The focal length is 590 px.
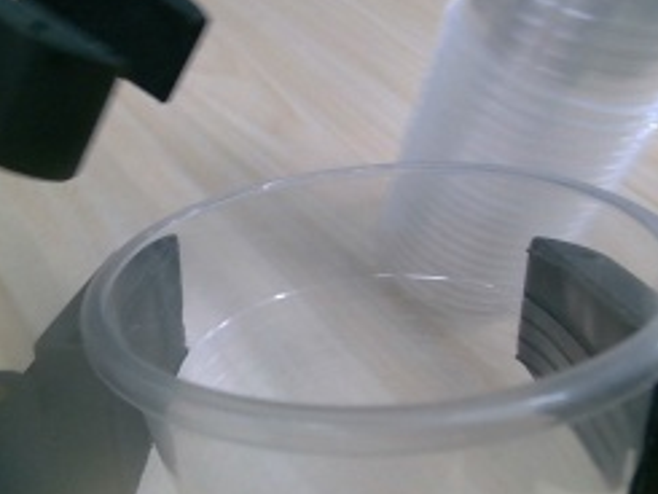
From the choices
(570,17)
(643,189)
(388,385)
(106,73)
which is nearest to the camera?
(106,73)

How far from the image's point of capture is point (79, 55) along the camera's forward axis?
8.0 cm

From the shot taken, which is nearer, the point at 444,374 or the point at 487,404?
the point at 487,404

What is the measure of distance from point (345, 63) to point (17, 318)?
0.730 feet

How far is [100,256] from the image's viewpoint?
0.205 m

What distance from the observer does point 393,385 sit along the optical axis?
0.622 feet

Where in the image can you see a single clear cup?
(380, 457)

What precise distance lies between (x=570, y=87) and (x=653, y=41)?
0.021m

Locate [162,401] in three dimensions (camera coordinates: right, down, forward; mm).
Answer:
(-19, 18, 67)

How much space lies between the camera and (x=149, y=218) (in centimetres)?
22.1

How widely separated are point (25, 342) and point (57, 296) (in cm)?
1.9

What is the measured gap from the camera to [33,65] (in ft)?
0.253

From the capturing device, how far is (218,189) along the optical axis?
240mm

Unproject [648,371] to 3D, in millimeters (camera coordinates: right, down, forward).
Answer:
(37, 14, 69)

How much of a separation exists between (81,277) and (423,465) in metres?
0.164

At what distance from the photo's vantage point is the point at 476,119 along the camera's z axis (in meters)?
0.168

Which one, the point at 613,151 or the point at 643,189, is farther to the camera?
the point at 643,189

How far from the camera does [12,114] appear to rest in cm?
8.0
